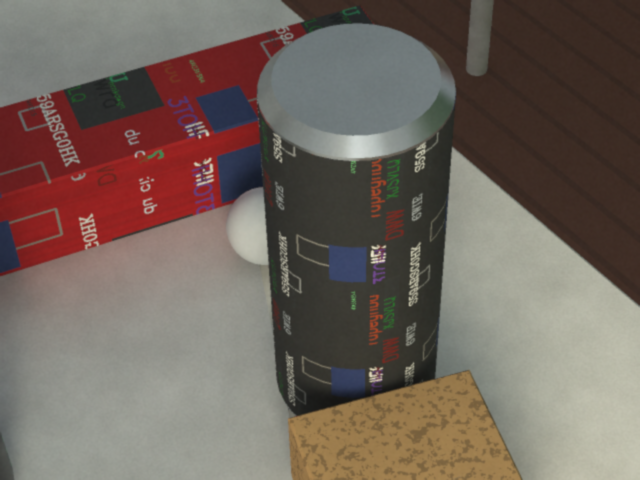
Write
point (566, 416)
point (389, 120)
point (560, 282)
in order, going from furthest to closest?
point (560, 282), point (566, 416), point (389, 120)

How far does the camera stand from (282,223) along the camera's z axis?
1.255 ft

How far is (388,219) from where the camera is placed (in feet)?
1.210

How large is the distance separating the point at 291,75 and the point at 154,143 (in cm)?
13.1

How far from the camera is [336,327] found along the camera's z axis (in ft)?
1.319

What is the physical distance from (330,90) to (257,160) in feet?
0.492

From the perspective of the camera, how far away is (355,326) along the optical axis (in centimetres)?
40.1

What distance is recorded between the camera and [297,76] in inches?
14.40

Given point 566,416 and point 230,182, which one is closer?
point 566,416

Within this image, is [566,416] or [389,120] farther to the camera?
[566,416]

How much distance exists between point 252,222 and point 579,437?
133 millimetres

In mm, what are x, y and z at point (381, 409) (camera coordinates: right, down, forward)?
(19, 51, 416)

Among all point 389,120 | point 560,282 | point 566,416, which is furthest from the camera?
point 560,282

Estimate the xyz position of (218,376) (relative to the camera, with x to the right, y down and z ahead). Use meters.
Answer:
(-0.034, 0.046, 0.466)

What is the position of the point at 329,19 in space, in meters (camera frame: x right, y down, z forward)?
(0.004, -0.085, 0.532)

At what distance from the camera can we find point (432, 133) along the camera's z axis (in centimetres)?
35.6

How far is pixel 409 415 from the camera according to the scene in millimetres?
414

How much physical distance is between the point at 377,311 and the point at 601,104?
1.443m

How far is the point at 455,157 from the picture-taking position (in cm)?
53.6

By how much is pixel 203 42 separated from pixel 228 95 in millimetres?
90

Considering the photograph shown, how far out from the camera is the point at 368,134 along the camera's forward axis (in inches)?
13.79

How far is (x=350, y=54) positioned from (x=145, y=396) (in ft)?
0.497
